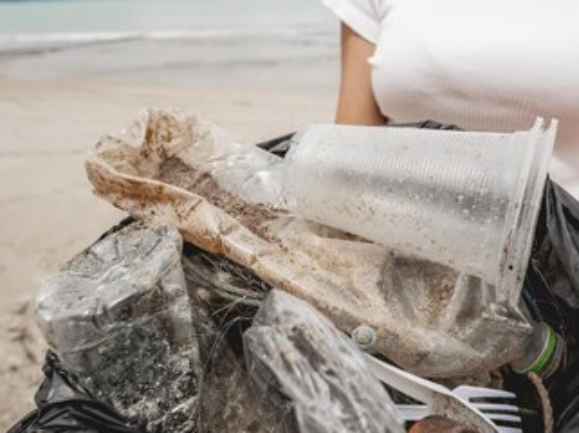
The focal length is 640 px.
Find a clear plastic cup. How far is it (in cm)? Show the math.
Position in the image: (428, 193)
Endpoints: (284, 168), (540, 208)
Apparent size = √((540 - 284)² + (208 - 168)²) = 259 px
Actual size ≈ 13.6 cm
Depth = focal length · actual size / apparent size = 640 · 13.6 / 259 = 33.6 cm
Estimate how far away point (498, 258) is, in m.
0.304
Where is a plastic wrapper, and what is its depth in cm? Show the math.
Position in the image: (303, 251)
Endpoints: (101, 139), (516, 359)
Apparent size = √((516 - 101)² + (359 - 139)²) = 470 px
Actual size ≈ 23.5 cm
Depth = focal length · actual size / apparent size = 640 · 23.5 / 470 = 32.0 cm
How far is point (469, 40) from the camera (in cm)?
40.3
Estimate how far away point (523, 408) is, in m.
0.317
